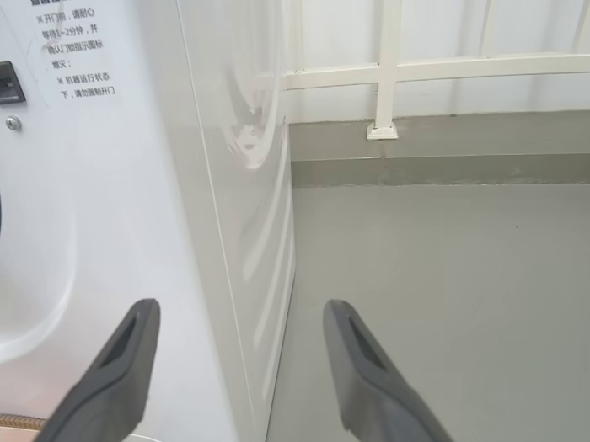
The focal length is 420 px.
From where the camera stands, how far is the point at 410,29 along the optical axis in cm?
89.0

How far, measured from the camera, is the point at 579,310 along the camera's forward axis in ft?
2.079

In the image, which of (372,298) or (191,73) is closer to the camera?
(191,73)

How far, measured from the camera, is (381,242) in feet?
2.600

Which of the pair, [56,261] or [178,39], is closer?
[178,39]

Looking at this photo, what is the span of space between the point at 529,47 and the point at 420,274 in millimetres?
536

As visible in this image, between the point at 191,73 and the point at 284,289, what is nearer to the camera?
the point at 191,73

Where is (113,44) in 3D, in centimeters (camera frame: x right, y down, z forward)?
(-7.6, -7.5, 16.9)

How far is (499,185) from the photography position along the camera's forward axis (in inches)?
37.08

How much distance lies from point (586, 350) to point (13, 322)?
66.1 cm

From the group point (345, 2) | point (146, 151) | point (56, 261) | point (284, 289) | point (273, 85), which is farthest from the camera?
point (345, 2)

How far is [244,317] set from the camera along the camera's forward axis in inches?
13.82

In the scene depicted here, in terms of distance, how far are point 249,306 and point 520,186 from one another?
77.3cm

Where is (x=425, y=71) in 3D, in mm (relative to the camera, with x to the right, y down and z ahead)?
(261, -302, 908)

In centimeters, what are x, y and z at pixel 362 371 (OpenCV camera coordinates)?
(1.3, 2.8, 7.9)

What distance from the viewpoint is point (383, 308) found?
25.72 inches

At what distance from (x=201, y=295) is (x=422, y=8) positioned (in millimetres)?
832

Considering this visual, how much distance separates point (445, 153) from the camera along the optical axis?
90.9 centimetres

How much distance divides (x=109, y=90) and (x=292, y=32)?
782mm

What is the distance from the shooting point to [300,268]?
0.739 metres

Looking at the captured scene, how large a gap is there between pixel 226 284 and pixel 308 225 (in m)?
0.559

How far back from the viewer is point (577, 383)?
0.529 meters

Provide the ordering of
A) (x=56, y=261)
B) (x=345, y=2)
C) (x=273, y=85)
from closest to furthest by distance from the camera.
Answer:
(x=56, y=261) → (x=273, y=85) → (x=345, y=2)
